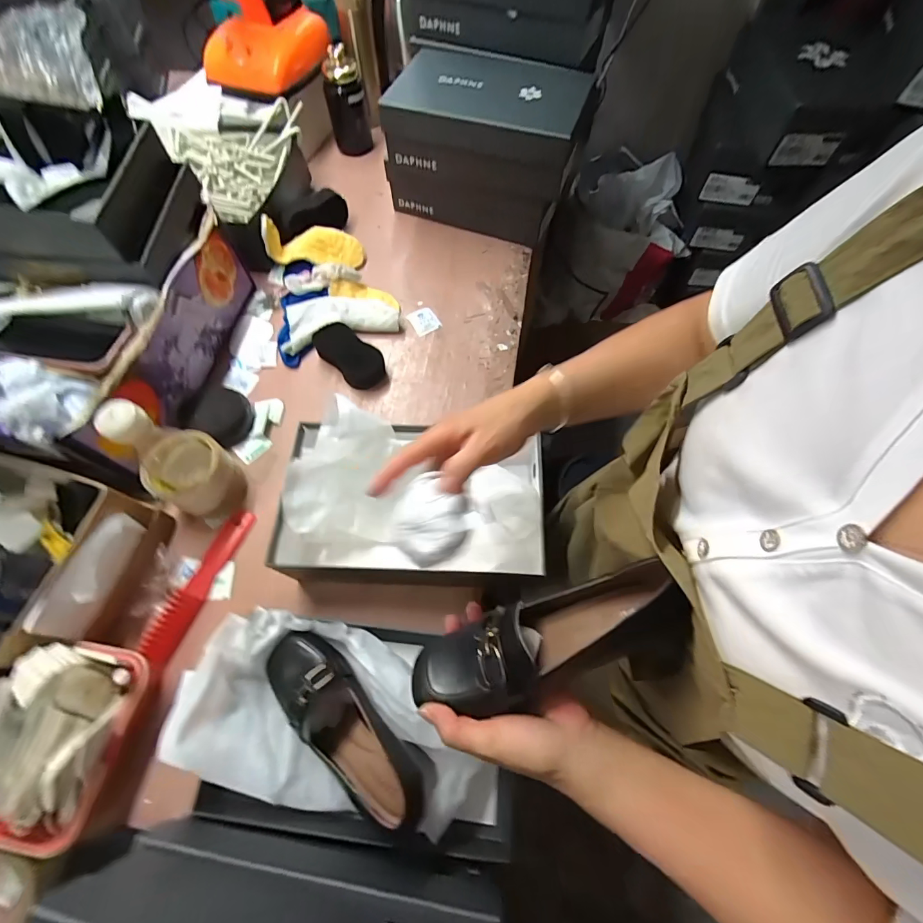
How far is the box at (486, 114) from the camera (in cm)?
68.8
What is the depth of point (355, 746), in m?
0.393
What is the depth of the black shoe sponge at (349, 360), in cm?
66.1
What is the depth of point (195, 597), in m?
0.514
